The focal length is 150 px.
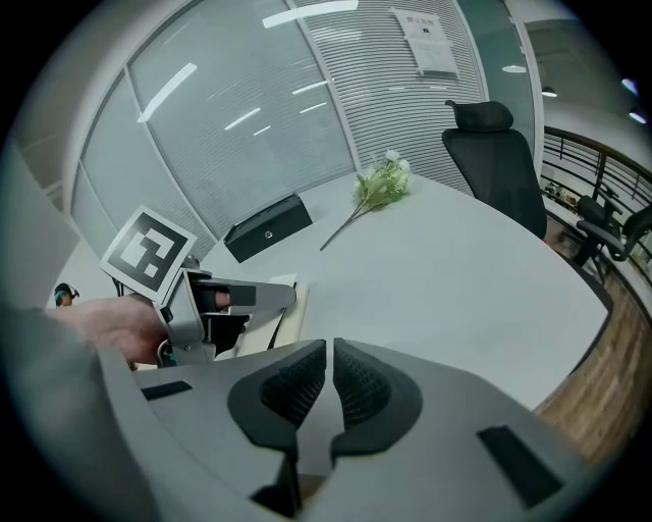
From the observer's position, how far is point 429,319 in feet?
0.45

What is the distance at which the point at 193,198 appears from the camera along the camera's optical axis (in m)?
0.82

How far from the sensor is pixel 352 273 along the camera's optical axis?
0.23 m

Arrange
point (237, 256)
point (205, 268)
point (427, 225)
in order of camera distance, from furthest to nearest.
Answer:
point (205, 268)
point (237, 256)
point (427, 225)

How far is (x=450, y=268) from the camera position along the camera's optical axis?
17.0 centimetres

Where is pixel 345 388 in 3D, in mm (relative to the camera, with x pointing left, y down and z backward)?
(-11, 82, -83)

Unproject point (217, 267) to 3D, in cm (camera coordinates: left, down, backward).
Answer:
(39.7, 1.8, -47.9)

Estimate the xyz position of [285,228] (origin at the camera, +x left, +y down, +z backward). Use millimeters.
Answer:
(120, -93, -411)

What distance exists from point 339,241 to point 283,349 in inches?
9.76

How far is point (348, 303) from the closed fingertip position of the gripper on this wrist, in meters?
0.09

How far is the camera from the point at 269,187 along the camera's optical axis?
869mm

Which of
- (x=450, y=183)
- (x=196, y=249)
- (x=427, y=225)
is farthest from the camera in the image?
(x=196, y=249)

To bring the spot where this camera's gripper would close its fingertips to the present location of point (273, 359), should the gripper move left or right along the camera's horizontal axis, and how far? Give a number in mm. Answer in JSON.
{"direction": "left", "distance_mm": 23}

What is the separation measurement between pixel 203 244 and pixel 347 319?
1.37 metres

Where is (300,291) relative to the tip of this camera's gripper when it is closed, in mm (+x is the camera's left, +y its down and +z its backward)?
(36, -11, -116)

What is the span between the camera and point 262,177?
82.8 centimetres

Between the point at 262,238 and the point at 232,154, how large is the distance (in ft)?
2.49

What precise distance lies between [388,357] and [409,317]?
0.09m

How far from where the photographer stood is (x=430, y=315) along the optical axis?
141 mm

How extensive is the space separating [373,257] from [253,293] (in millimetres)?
179

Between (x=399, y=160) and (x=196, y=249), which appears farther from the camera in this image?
(x=196, y=249)

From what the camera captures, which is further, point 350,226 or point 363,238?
point 350,226

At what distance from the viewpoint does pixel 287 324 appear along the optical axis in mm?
186

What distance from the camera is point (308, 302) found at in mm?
218

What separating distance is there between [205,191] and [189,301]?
1140 mm

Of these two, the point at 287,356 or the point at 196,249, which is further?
the point at 196,249

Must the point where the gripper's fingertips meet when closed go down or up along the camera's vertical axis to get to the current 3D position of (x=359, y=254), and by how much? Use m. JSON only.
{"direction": "up", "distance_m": 0.067}
